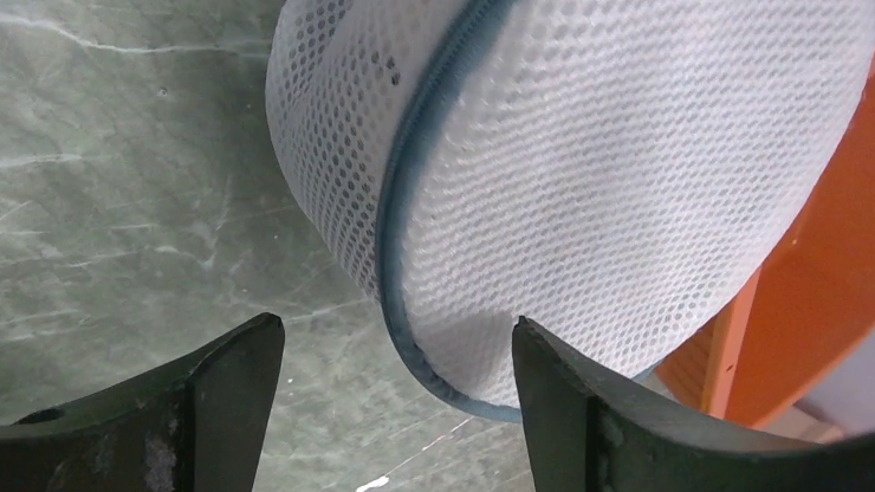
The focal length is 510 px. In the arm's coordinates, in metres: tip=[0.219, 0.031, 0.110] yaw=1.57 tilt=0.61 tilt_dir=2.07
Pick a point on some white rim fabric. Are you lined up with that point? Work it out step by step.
White rim fabric: at (558, 137)
Spot straight below the gripper: (395, 324)
Gap right in the picture ≈ 0.030 m
Gap up in the picture ≈ 0.059 m
Picture right, in the arm's axes = (cos(yaw), sin(yaw)) = (cos(1.57), sin(1.57)) = (0.001, 1.000)
Picture up, in the arm's axes = (-sin(yaw), cos(yaw)) = (-1.000, 0.001)
Move = gap right * picture right + gap up * picture up = 0.030 * (0.001, 1.000) + 0.059 * (-1.000, 0.001) = (-0.059, 0.030) m
Goal = tip + move = (0.219, 0.031) + (-0.059, 0.030) = (0.160, 0.061) m
Length of the move = sqrt((-0.059)^2 + 0.030^2) = 0.066 m
Lined up (within 0.02 m)? 0.066 >= 0.02, so no
